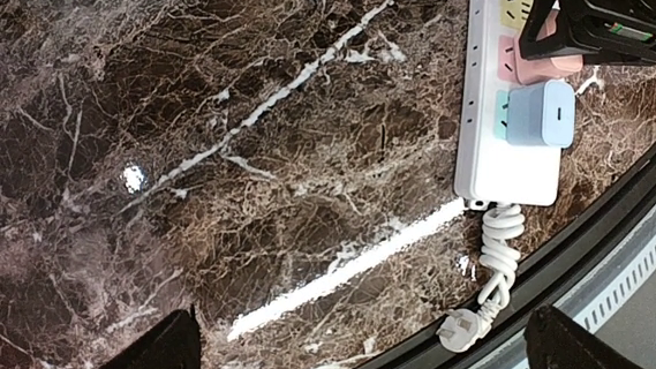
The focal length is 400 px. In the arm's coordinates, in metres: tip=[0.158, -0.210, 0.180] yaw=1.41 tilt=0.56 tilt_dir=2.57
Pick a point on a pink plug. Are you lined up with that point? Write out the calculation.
Pink plug: pixel (547, 68)
Spot straight below the gripper: (304, 231)
Offset right in the image ≈ 0.147 m
Offset up in the image ≈ 0.102 m
Image right, in the arm's axes = (cos(yaw), sin(yaw)) = (cos(1.41), sin(1.41)) = (0.160, 0.987)
Image up, in the arm's axes = (-sin(yaw), cos(yaw)) = (-0.987, 0.160)
Move = offset right × image right + offset up × image up = 0.147 × (0.160, 0.987) + 0.102 × (-0.987, 0.160) = (-0.077, 0.161) m
Goal = tip + move = (0.158, -0.210) + (-0.077, 0.161) = (0.081, -0.049) m
Distance to move = √((-0.077)² + 0.161²) = 0.178 m
Lined up (within 0.02 m)? 0.178 ≥ 0.02, so no
